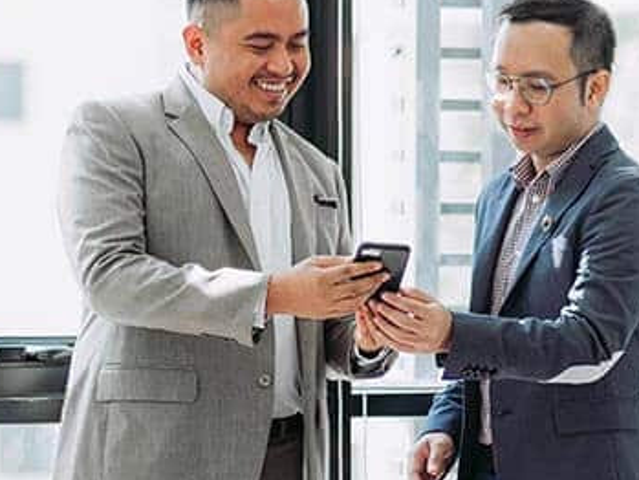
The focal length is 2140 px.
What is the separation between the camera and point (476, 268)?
14.4ft

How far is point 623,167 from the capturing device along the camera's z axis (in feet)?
13.9

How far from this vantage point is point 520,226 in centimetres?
433

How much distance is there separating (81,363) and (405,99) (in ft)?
4.14

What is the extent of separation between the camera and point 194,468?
409 cm

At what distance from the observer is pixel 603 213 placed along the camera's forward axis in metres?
4.15

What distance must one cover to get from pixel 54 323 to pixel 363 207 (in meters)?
0.77

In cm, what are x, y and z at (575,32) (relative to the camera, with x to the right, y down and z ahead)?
(51, -42, 429)

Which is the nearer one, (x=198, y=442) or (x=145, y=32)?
(x=198, y=442)

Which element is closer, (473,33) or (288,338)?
(288,338)

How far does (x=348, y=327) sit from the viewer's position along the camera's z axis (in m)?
4.36

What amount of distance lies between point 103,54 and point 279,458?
121cm

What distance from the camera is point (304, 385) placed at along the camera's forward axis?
4250 millimetres

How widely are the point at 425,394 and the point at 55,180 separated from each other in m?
1.01

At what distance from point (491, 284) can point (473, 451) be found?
342mm

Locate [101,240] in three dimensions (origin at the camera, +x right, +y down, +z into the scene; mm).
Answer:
(-408, 2, 4011)

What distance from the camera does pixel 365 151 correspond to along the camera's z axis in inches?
199

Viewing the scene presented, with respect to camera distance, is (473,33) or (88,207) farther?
(473,33)

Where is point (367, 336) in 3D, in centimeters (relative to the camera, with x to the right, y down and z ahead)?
(9, 19, 416)

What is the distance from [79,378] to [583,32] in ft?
3.99

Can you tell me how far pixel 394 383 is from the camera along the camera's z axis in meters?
5.09
